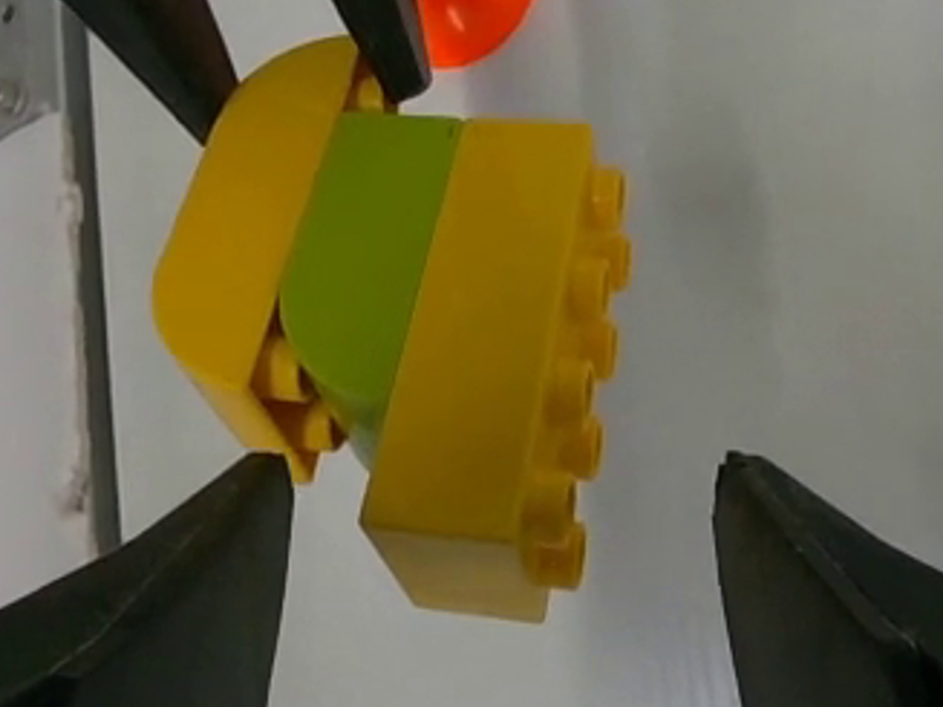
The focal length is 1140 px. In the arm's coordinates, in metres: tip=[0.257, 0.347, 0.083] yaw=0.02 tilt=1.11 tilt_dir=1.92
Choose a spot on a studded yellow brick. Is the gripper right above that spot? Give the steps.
Studded yellow brick: at (500, 367)
Where the gripper would land: (498, 487)
Gap right in the picture ≈ 0.006 m
Gap up in the picture ≈ 0.014 m
Picture right, in the arm's axes = (cos(yaw), sin(yaw)) = (cos(0.02), sin(0.02)) = (1.000, 0.020)
Picture up, in the arm's axes = (-sin(yaw), cos(yaw)) = (-0.020, 1.000)
Move = gap right × picture right + gap up × picture up = 0.006 × (1.000, 0.020) + 0.014 × (-0.020, 1.000) = (0.006, 0.014) m
Goal = tip + move = (0.257, 0.347) + (0.006, 0.014) = (0.263, 0.361) m
Distance to move = √(0.006² + 0.014²) = 0.015 m
Lined up (within 0.02 m)? 0.015 < 0.02, so yes
